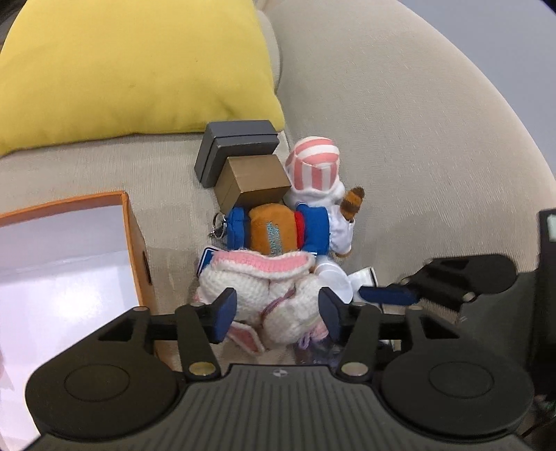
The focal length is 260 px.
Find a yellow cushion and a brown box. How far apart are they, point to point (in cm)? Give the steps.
Yellow cushion: at (131, 69), depth ≈ 18.3 cm
Brown box: at (254, 180), depth ≈ 23.6 cm
Offset across the image ≈ 16.4 cm
Depth offset = 23.6 - 18.3 = 5.3 cm
Straight-line distance = √(offset across the image² + depth offset²) = √(16.4² + 5.3²) = 17.2 cm
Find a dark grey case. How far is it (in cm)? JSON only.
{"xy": [236, 145], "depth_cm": 23.0}
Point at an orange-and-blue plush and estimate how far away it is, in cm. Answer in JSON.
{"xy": [275, 230], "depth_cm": 22.8}
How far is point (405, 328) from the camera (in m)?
0.083
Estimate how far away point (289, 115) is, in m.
0.405
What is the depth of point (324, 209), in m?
0.240
